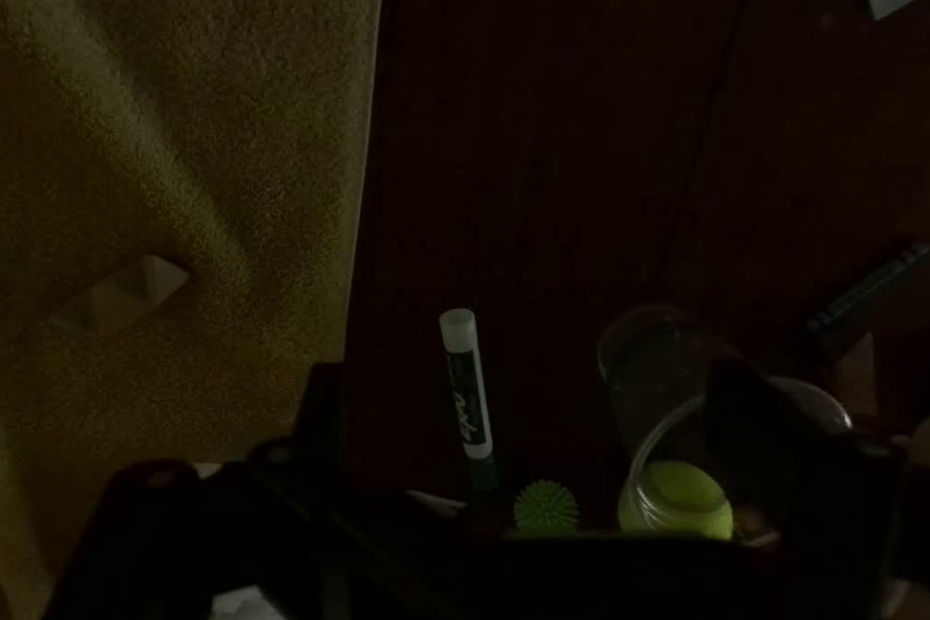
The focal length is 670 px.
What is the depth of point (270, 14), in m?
0.278
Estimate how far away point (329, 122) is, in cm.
30.1
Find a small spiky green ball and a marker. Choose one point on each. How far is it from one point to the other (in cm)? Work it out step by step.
Small spiky green ball: at (547, 508), depth ~ 41.1 cm
Marker: at (465, 391), depth ~ 36.3 cm
Difference in the image plane ~ 9.5 cm
Depth difference = 41.1 - 36.3 = 4.8 cm
Straight-line distance = sqrt(difference in the image plane**2 + depth difference**2) = sqrt(9.5**2 + 4.8**2) = 10.6 cm
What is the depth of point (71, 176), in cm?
28.8
